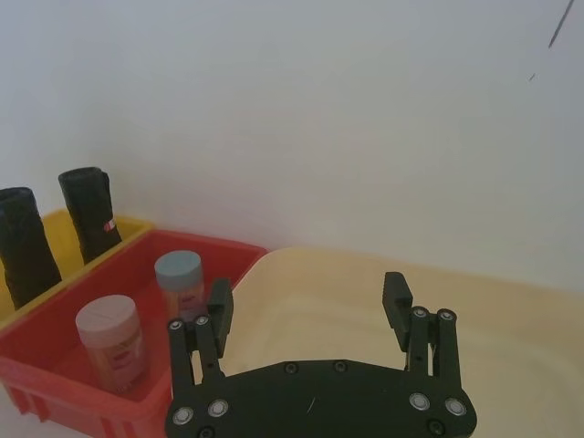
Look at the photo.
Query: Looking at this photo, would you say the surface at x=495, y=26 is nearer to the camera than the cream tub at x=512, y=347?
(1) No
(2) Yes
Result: (2)
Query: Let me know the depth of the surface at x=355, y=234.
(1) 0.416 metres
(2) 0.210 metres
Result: (1)
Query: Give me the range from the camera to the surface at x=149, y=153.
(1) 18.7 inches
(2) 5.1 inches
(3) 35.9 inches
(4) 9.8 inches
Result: (1)
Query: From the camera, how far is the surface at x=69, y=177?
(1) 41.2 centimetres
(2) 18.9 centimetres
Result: (1)
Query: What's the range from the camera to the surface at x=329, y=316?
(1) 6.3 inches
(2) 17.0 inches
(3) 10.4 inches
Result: (2)
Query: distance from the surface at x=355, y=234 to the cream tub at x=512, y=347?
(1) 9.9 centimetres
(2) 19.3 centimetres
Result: (2)
